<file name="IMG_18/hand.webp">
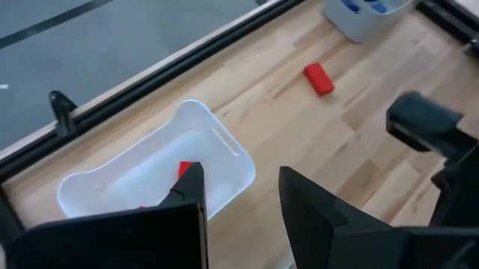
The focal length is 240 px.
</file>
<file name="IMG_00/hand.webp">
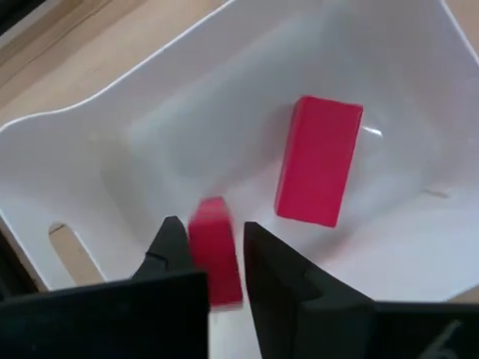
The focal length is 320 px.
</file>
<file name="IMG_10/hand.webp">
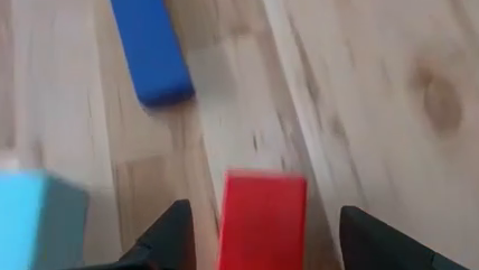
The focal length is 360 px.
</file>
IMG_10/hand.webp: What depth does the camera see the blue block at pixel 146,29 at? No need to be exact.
7 inches
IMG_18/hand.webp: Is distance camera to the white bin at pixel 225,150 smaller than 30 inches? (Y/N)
Y
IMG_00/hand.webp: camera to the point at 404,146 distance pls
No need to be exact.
7 inches
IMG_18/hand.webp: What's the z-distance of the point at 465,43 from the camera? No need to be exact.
21 inches
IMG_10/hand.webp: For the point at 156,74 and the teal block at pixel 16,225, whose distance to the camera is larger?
the point at 156,74
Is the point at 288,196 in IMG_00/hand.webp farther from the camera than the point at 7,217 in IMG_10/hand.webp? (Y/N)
Y
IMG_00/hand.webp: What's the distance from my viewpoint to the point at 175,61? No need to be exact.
7 inches
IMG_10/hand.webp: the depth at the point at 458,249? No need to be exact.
5 inches
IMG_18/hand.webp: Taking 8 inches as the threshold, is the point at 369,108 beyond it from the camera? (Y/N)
Y
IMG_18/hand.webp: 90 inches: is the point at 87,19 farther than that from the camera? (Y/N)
N
